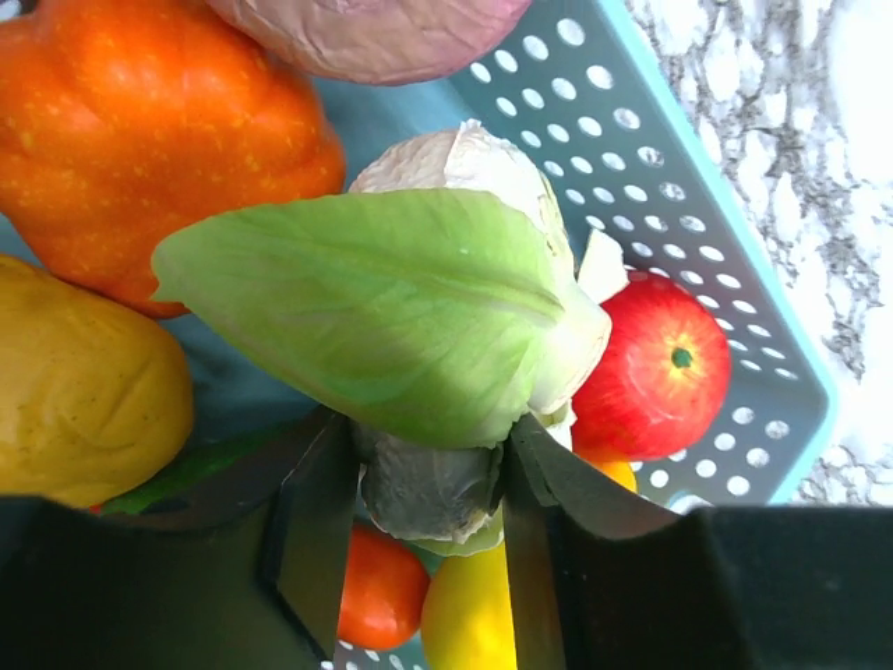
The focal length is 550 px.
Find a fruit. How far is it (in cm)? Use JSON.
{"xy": [94, 376], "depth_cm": 11.6}
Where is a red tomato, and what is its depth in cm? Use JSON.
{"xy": [652, 397], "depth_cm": 18.3}
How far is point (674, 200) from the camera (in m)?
0.177
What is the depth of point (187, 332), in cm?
18.2
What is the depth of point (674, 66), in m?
0.250
